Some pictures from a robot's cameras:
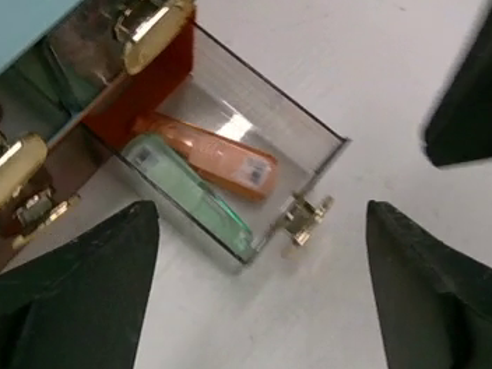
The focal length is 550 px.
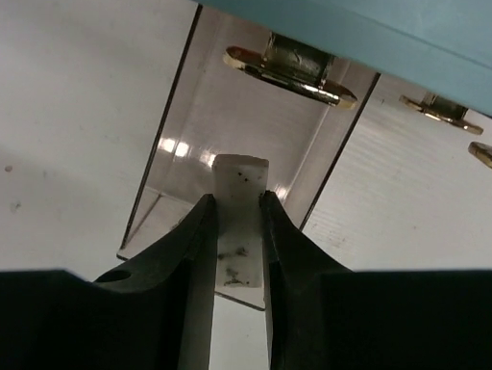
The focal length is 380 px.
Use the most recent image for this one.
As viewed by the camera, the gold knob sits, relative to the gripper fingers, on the right.
